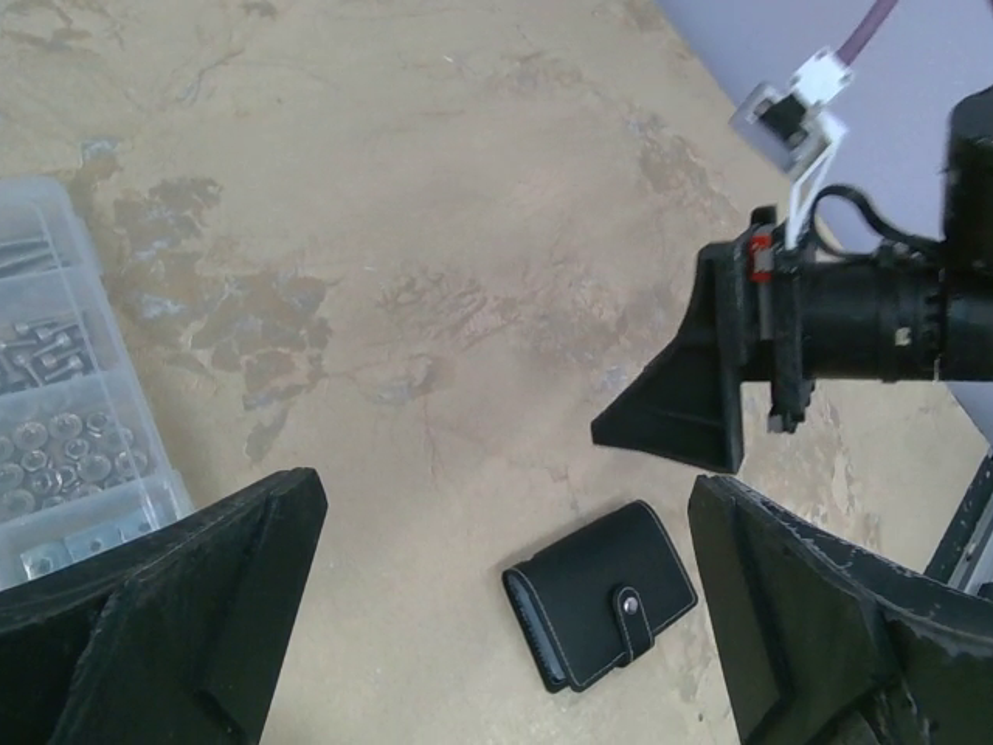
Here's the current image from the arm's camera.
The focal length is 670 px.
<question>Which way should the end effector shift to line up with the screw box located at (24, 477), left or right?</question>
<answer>left</answer>
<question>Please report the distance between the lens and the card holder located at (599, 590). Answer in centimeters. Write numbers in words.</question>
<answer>thirty-eight centimetres</answer>
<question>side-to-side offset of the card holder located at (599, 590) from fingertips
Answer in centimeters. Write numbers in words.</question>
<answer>right four centimetres</answer>
